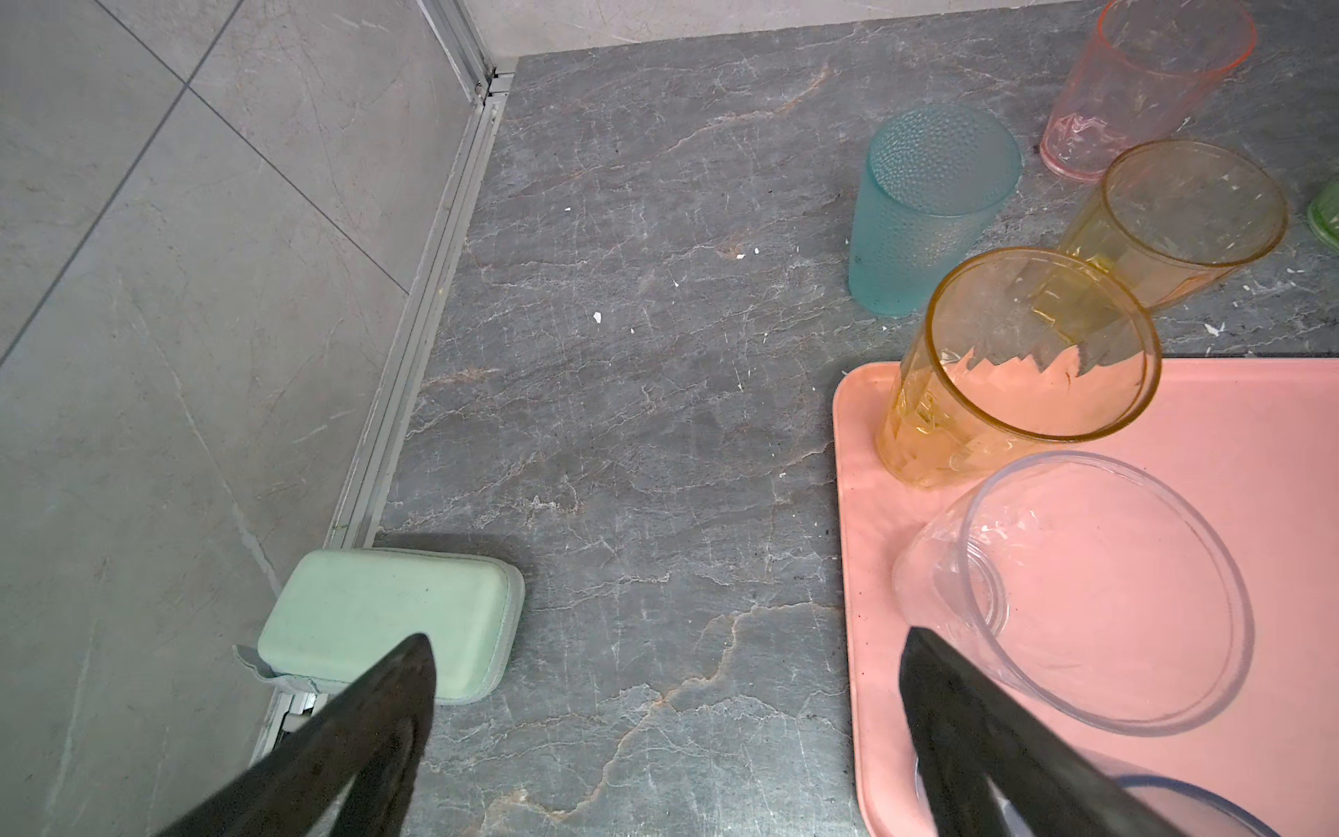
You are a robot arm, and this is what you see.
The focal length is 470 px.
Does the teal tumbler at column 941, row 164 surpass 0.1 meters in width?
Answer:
no
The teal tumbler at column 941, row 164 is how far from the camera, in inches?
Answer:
approximately 10 inches
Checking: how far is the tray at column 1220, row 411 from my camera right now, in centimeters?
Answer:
approximately 29 centimeters
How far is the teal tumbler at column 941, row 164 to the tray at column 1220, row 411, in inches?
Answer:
approximately 9 inches
